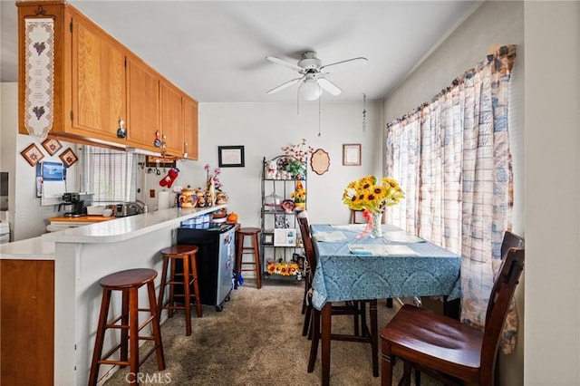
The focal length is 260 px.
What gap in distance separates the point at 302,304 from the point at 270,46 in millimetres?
2605

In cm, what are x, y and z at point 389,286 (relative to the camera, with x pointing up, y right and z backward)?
(-61, 65, -167)

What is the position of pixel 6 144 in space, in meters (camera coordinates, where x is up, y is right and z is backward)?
(0.59, -3.42, -3.08)

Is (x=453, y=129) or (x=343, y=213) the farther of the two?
(x=343, y=213)

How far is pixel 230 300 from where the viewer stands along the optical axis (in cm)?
297

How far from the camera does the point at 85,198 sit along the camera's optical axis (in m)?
3.67

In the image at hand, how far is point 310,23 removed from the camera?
1830 millimetres

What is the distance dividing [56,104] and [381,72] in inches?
109

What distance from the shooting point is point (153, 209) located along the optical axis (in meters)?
3.83

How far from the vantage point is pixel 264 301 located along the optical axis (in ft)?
9.71

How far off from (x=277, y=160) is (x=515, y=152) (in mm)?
2610

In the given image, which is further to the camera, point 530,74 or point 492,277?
point 492,277

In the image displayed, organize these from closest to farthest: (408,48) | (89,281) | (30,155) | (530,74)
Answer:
(530,74) → (89,281) → (408,48) → (30,155)

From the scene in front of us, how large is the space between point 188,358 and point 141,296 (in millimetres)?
685

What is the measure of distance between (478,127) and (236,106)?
10.1ft

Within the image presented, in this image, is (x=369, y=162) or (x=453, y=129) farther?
(x=369, y=162)

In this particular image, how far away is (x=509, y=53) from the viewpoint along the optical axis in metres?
1.34

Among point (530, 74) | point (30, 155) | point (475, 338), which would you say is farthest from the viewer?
point (30, 155)

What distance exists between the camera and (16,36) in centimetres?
212

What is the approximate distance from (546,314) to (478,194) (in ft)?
3.75

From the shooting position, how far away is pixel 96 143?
2.19 m

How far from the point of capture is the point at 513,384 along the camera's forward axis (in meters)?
1.39

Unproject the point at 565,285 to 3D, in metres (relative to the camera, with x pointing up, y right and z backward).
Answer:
(-0.19, 0.56, -0.52)
